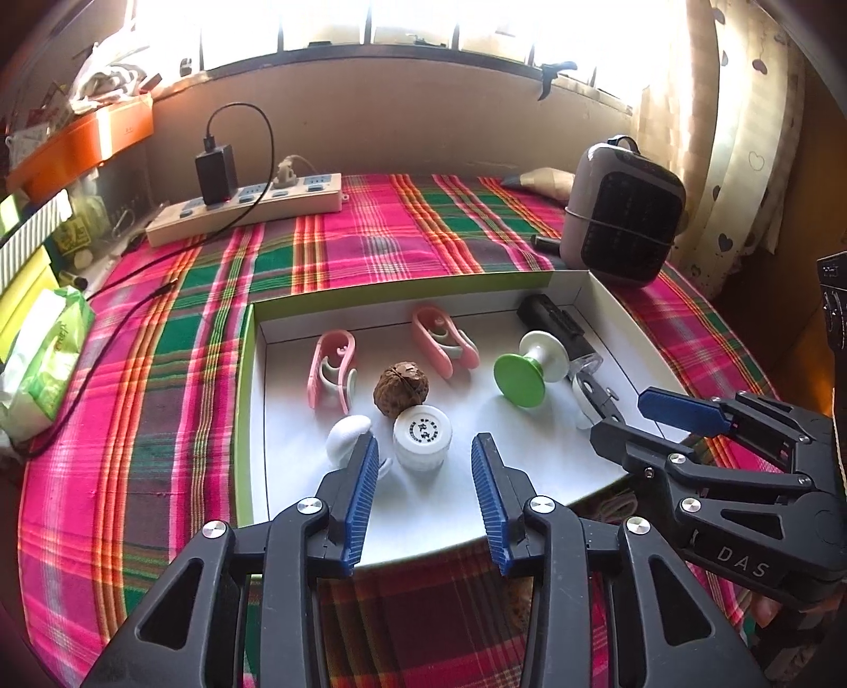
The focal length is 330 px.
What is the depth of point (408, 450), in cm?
13.8
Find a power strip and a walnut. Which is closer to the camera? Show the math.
Power strip: pixel (316, 194), depth: about 30.9 cm
Walnut: pixel (401, 388), depth: about 14.8 cm
Comparison: 14.8 < 30.9
Answer: walnut
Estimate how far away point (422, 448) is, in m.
0.138
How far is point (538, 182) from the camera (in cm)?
41.6
